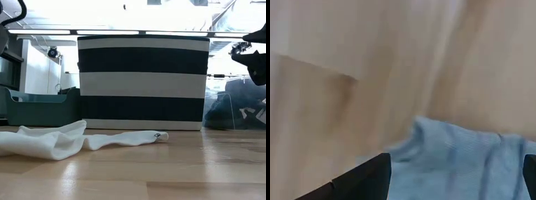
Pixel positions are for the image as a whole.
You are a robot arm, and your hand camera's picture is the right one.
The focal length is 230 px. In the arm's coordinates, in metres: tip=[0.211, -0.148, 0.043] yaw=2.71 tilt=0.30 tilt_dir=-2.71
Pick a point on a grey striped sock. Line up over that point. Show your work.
Grey striped sock: at (490, 182)
Spot straight below the gripper: (437, 148)
Error right in the image ~ 0.038 m
Error up in the image ~ -0.028 m
Image right, in the arm's axes = (cos(yaw), sin(yaw)) = (cos(2.71), sin(2.71)) = (-0.908, 0.418)
Image up, in the arm's axes = (-sin(yaw), cos(yaw)) = (-0.418, -0.908)
Move = error right * image right + error up * image up = 0.038 * (-0.908, 0.418) + (-0.028) * (-0.418, -0.908) = (-0.023, 0.041) m
New position = tip + move = (0.211, -0.148) + (-0.023, 0.041) = (0.188, -0.107) m
Distance to move = sqrt((-0.023)**2 + 0.041**2) = 0.047 m
Lined up to begin with (within 0.02 m)? 0.047 >= 0.02, so no
